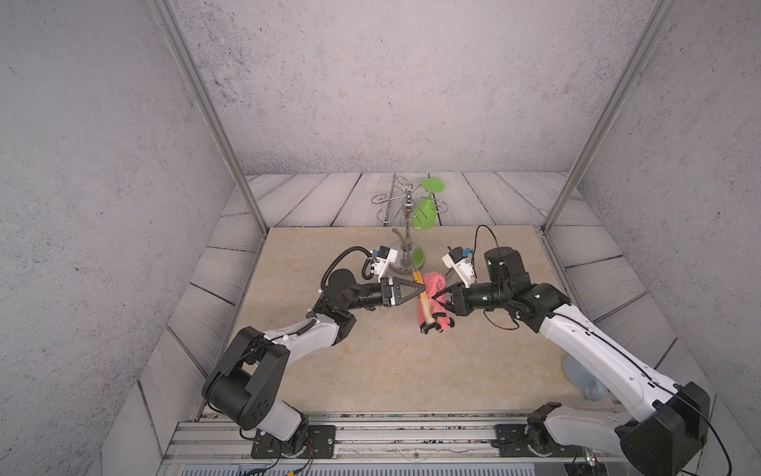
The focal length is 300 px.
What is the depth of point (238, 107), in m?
0.90
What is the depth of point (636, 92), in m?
0.82
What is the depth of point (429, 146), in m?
1.01
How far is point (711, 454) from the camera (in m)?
0.64
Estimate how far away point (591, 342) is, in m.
0.47
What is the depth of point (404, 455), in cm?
73.8
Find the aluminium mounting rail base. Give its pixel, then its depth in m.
(305, 444), 0.735 m
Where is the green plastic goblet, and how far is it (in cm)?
(426, 208), 100.5 cm
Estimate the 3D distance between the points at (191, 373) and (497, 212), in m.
1.17
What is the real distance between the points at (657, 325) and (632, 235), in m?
0.25
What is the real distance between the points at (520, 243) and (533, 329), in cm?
72.4
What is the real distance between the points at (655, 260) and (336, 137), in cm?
96.9
